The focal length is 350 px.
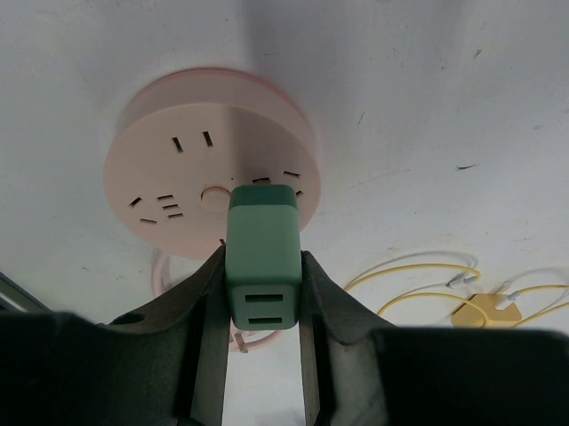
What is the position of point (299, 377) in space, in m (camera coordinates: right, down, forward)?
(0.020, 0.209, 0.445)

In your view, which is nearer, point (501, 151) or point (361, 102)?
point (361, 102)

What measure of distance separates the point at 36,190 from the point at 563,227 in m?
0.351

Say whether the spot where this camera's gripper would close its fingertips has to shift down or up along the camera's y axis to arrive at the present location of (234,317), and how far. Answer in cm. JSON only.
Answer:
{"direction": "down", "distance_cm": 2.0}

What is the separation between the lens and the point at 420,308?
0.332 meters

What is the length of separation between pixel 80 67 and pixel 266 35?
3.10 inches

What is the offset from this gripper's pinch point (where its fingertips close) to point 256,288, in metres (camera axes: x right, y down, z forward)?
(-0.003, 0.007, -0.032)

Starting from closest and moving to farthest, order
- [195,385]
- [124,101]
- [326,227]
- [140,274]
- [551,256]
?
1. [195,385]
2. [124,101]
3. [326,227]
4. [140,274]
5. [551,256]

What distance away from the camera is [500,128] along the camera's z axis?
7.29 inches

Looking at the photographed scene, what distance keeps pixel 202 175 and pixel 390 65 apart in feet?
0.320

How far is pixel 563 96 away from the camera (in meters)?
0.174

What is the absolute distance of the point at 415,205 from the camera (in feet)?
0.735

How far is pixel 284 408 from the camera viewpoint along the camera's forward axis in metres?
0.546

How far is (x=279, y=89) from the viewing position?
0.158m

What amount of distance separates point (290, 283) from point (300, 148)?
62 mm

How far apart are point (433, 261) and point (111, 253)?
0.238m

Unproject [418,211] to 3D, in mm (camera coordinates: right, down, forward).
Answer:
(89, -2, 229)

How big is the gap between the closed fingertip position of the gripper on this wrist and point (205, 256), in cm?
6.3

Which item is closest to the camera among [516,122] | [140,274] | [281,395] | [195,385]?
[195,385]

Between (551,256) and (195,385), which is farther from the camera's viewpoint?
(551,256)

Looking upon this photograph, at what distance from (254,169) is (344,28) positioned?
0.226 feet

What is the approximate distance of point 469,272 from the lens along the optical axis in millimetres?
278

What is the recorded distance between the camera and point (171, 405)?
6.7 cm

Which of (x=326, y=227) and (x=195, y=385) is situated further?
(x=326, y=227)

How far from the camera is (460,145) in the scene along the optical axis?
0.627 ft

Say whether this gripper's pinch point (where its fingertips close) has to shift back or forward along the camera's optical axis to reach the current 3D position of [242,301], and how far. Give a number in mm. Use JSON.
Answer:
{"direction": "back", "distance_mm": 27}

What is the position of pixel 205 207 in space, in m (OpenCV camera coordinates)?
(-0.037, -0.004, 0.167)
